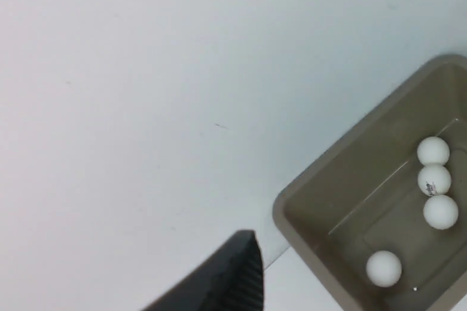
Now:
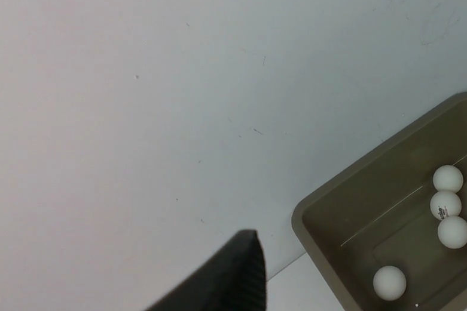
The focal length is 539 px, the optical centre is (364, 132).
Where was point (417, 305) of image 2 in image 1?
[415, 289]
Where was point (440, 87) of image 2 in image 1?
[417, 54]
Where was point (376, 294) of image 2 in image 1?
[371, 282]
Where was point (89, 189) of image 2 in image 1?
[35, 214]
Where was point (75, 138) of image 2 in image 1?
[7, 161]
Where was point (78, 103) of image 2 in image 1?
[4, 122]
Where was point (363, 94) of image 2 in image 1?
[334, 71]
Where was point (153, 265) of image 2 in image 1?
[124, 283]
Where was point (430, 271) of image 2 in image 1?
[425, 251]
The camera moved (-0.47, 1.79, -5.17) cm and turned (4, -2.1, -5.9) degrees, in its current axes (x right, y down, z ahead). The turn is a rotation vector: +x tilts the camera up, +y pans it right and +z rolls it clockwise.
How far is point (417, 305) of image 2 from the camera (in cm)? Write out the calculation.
Match in image 1: (415, 289)
Lens distortion: small
Without the rotation = (415, 289) rotated by (-4, 2.1, 5.9) degrees = (418, 337)
Parallax in y = 337 - 305 = 32 px
Pixels from centre = 337 - 132 = 205 px
Depth = (focal length × move down - pixels from centre × move ahead) / parallax = (539 × 1.79 - 205 × (-5.17)) / 32 = (964.81 - (-1059.85)) / 32 = 2024.66 / 32 = 63.3 cm
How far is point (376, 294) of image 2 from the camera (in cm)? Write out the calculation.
Match in image 1: (371, 282)
Lens distortion: small
Without the rotation = (371, 282) rotated by (-4, 2.1, 5.9) degrees = (373, 324)
Parallax in y = 324 - 294 = 30 px
Pixels from centre = 324 - 132 = 192 px
Depth = (focal length × move down - pixels from centre × move ahead) / parallax = (539 × 1.79 - 192 × (-5.17)) / 30 = (964.81 - (-992.64)) / 30 = 1957.45 / 30 = 65.2 cm
